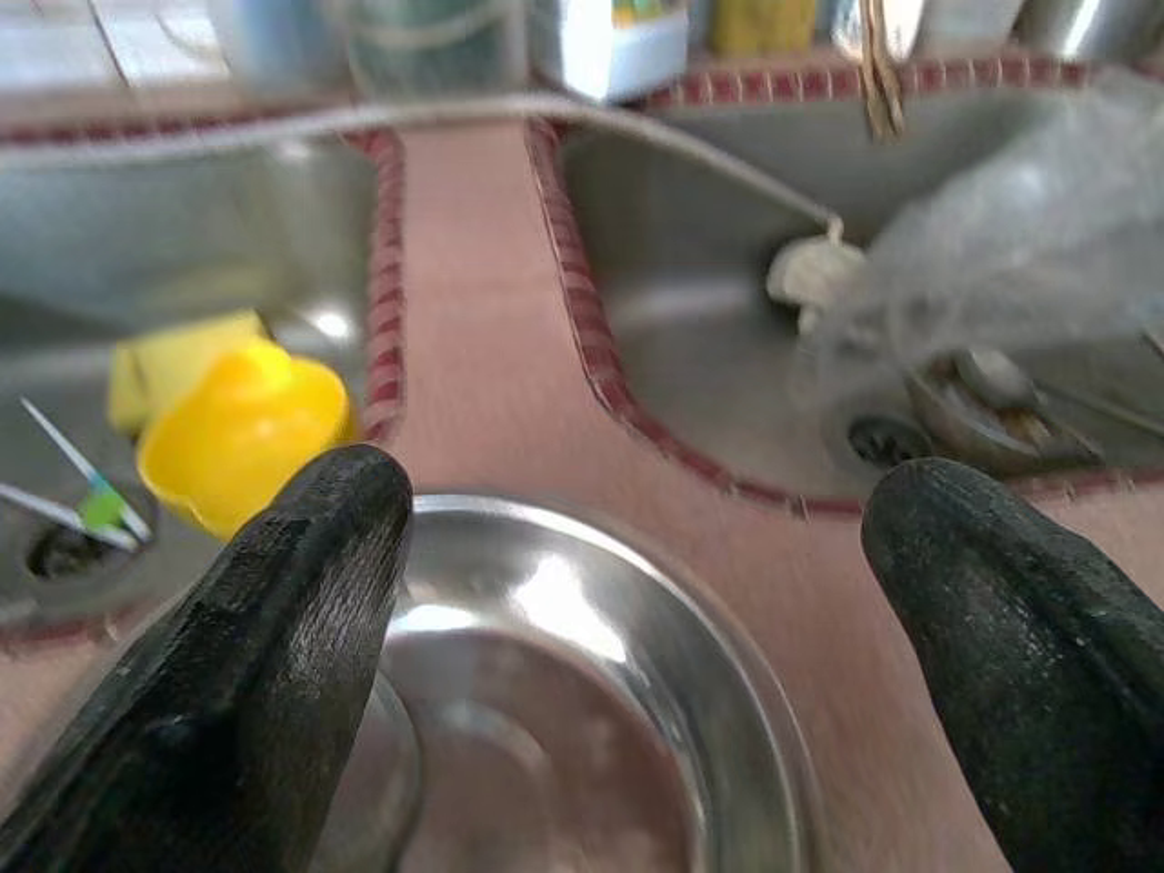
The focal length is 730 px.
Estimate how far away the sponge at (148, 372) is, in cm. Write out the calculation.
Physical size ≈ 8.6 cm
Edges: (107, 404), (223, 316)
Size in pixels = √((223 − 107)² + (404 − 316)²) = 146 px
Distance from the camera = focal length × physical size / size in pixels = 730 × 8.6 / 146 = 43.0 cm
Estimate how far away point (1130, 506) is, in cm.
20.7
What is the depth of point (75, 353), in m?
0.465
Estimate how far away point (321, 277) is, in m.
0.453
